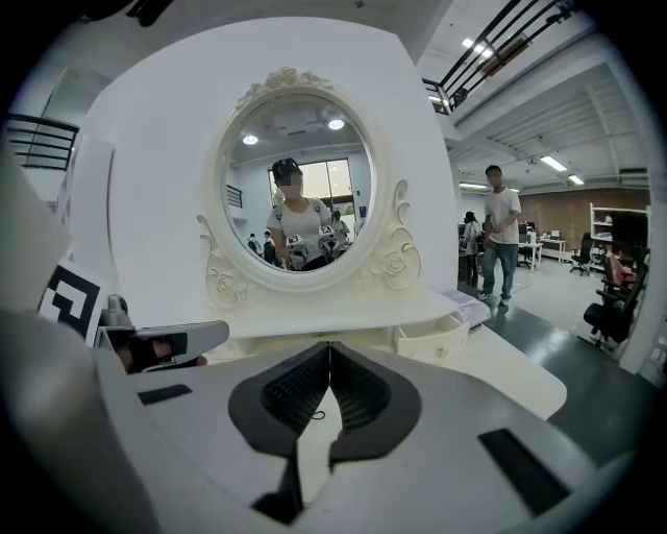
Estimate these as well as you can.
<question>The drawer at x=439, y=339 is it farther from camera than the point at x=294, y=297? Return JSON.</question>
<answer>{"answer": false}</answer>
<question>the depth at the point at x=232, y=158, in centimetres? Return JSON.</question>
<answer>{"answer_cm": 39.3}</answer>
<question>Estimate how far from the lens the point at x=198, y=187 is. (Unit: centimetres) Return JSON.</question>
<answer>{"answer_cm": 37.2}</answer>
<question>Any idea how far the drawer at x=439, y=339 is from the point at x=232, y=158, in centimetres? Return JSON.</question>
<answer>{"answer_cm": 73.1}</answer>
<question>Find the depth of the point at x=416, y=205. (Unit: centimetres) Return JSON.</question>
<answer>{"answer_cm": 41.5}</answer>
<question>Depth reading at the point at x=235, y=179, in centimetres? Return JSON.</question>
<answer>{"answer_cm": 41.1}</answer>
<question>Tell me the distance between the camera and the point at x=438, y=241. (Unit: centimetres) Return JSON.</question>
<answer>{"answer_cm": 44.6}</answer>
